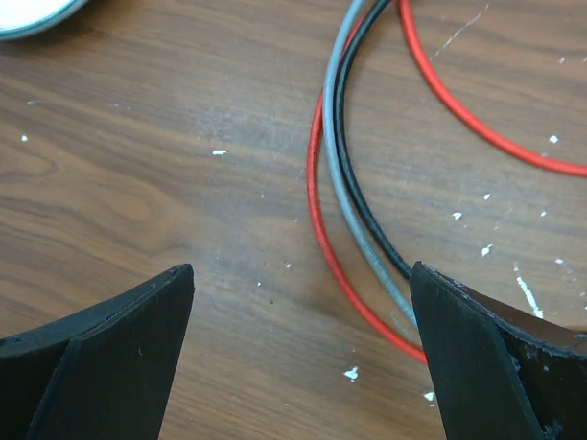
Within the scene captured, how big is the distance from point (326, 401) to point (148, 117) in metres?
0.219

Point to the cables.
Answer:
(342, 188)

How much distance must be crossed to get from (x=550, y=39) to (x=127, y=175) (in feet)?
0.899

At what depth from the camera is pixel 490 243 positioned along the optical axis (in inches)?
8.41

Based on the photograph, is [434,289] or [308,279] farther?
[308,279]

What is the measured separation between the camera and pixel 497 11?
21.5 cm

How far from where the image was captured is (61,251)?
0.271 meters

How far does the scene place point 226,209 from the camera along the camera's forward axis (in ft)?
0.808

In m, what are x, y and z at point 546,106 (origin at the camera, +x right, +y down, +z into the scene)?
(0.143, -0.064, 0.209)

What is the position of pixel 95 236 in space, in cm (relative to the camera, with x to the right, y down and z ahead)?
(-13.8, 1.1, 26.5)

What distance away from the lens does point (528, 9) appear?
0.694 feet

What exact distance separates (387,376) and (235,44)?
23.0 cm

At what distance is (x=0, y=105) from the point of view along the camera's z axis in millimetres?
283

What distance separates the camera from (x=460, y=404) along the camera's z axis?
98mm

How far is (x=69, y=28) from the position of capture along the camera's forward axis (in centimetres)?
27.2

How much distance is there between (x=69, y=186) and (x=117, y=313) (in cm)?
21.5

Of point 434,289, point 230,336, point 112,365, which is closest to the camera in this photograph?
point 112,365

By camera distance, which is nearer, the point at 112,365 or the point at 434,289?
the point at 112,365
